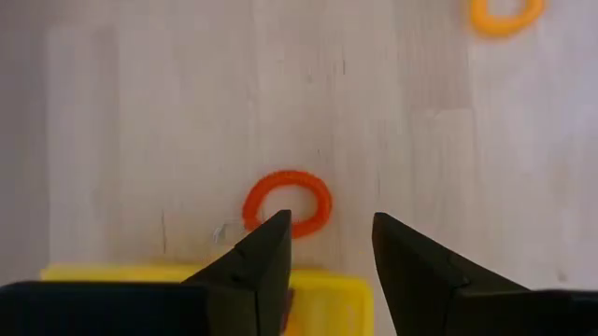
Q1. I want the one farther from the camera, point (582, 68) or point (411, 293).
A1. point (582, 68)

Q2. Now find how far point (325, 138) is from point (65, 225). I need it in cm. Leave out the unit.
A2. 20.0

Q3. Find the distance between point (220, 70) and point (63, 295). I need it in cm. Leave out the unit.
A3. 22.3

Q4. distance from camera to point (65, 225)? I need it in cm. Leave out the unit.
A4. 21.7

